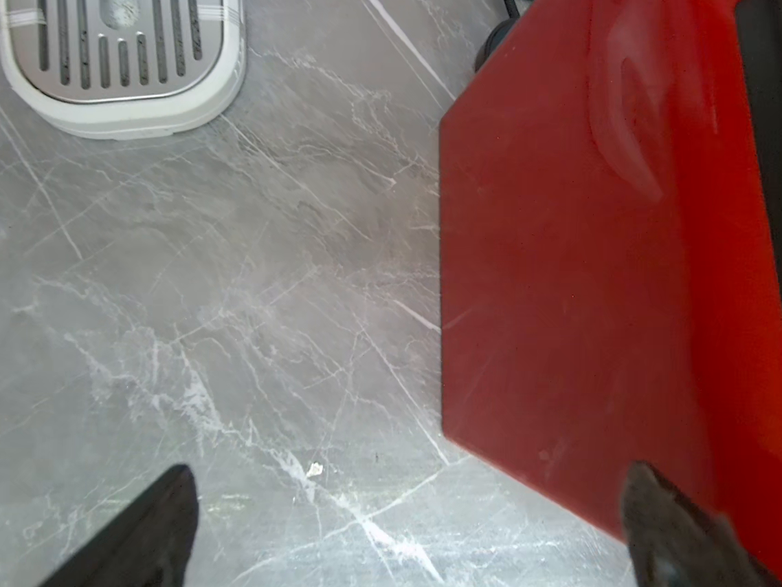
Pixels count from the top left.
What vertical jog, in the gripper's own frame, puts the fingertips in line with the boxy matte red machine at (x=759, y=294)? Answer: 3.4 cm up
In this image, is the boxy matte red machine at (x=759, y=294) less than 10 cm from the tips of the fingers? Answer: yes
